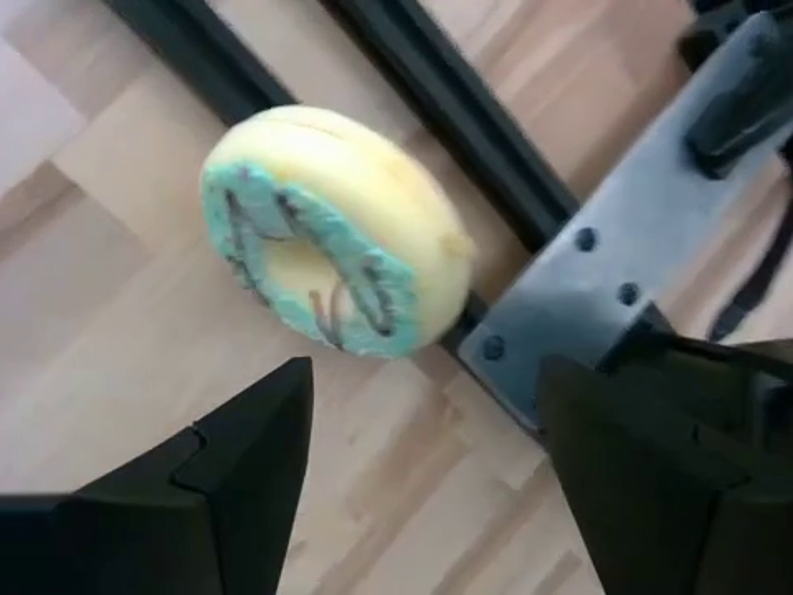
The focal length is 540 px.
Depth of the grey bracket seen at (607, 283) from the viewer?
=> around 21.5 cm
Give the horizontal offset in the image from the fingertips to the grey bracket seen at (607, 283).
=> right 7.8 cm
